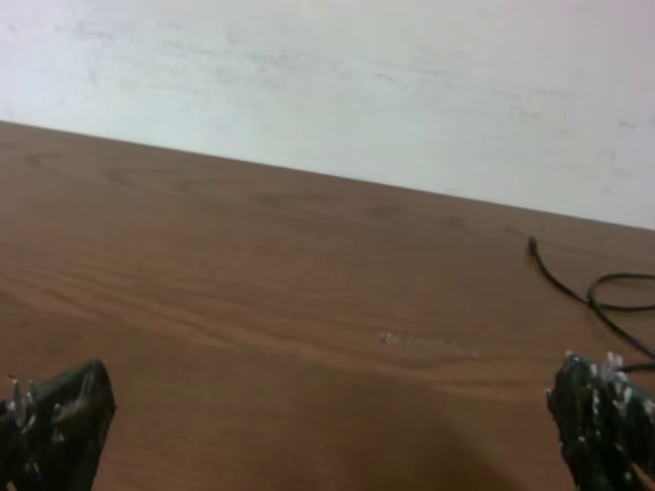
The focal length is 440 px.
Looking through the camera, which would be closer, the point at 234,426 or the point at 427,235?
the point at 234,426

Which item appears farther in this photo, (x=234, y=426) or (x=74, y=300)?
(x=74, y=300)

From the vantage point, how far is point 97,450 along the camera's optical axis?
89 mm

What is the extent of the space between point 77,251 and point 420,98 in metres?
0.426

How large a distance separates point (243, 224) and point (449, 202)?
0.909ft

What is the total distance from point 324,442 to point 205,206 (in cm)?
31.5

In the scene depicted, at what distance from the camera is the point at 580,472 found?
8.6 cm

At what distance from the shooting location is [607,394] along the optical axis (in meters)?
0.078

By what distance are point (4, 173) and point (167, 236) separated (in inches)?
9.49

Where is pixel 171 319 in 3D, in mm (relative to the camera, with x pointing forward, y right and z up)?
(343, -121, -58)

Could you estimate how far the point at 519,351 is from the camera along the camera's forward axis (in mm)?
361

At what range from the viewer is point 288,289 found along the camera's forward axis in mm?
392

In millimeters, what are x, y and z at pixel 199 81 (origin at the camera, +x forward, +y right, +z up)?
(584, -169, 219)

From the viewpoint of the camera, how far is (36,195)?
47.7cm

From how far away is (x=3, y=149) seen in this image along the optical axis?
0.563 m

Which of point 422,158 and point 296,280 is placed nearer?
point 296,280

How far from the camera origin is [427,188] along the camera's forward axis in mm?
617
